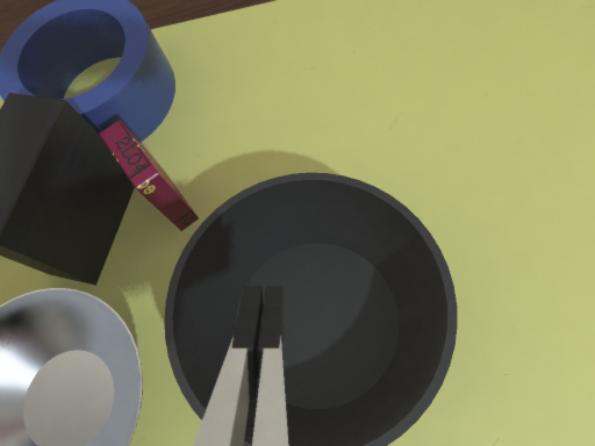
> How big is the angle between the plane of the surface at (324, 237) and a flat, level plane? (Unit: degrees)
61
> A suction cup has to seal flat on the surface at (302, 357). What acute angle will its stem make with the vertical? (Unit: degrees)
0
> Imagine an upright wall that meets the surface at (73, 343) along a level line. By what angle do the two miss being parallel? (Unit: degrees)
55
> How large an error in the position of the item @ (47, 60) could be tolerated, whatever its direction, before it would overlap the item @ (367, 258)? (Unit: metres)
0.114
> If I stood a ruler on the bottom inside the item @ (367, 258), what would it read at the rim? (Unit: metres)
0.053
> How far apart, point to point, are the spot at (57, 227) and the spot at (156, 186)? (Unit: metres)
0.059
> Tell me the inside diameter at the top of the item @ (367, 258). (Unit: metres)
0.127
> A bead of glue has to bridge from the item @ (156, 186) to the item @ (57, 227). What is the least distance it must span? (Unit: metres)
0.009
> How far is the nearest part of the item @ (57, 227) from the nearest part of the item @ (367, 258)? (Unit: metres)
0.076
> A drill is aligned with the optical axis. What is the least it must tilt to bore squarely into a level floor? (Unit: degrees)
22
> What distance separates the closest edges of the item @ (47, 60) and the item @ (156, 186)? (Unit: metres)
0.034
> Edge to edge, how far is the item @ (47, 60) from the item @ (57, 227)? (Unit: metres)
0.008
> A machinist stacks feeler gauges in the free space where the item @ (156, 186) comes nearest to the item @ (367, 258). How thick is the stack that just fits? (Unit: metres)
0.035
